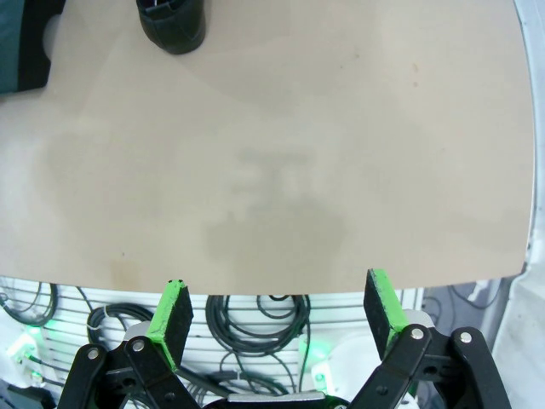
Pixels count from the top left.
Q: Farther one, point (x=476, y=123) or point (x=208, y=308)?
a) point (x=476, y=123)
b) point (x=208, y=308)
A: b) point (x=208, y=308)
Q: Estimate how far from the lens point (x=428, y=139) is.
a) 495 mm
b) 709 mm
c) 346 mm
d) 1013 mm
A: c) 346 mm
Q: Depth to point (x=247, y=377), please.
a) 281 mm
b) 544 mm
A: b) 544 mm
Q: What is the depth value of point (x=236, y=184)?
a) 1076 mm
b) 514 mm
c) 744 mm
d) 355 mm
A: d) 355 mm
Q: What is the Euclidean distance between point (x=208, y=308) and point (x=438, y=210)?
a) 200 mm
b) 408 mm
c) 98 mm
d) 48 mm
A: b) 408 mm
